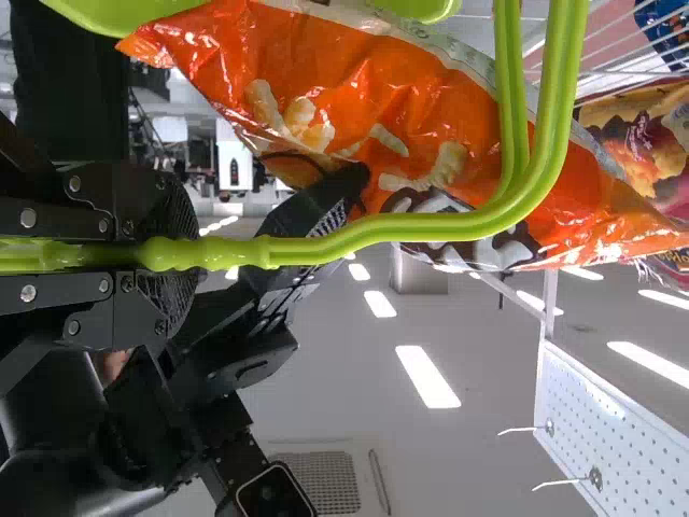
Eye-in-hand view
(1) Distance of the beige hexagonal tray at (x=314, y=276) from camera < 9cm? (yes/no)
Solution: no beige hexagonal tray visible
